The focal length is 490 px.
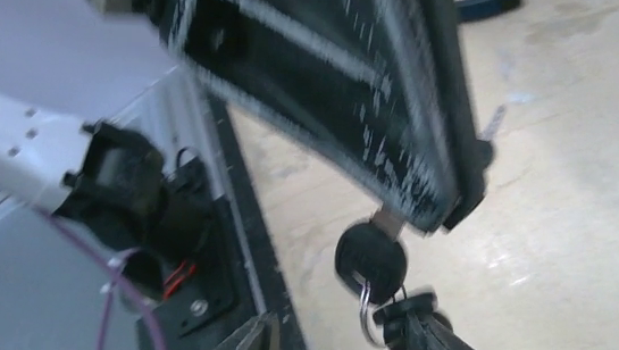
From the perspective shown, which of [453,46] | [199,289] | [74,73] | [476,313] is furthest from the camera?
[74,73]

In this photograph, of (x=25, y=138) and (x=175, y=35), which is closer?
(x=175, y=35)

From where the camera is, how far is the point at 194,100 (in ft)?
2.13

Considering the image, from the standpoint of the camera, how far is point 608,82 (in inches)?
14.33

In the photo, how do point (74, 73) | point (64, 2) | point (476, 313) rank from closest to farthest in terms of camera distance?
point (476, 313) < point (64, 2) < point (74, 73)

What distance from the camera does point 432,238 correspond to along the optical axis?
1.240ft

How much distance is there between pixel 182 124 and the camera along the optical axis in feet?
2.10

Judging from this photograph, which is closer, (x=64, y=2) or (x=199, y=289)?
(x=199, y=289)

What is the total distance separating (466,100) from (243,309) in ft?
1.18

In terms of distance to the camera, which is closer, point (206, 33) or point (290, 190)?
point (206, 33)

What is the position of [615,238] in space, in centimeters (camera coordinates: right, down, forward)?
(20.1, 4.1, 30.6)

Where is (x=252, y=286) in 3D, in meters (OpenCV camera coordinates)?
(-0.051, 0.103, 0.451)

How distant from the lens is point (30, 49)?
2.108 feet

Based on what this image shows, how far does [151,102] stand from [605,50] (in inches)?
21.90

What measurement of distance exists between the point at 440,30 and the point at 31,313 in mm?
639

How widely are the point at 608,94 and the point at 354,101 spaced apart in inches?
12.74

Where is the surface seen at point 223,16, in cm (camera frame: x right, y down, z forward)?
(-2.2, -4.0, 13.1)

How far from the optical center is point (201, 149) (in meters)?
0.59

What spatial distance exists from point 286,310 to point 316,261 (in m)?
0.05

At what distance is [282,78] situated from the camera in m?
0.13

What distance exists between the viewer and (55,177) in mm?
377

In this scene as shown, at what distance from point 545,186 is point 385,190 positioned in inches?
10.86

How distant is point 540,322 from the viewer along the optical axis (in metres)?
0.30
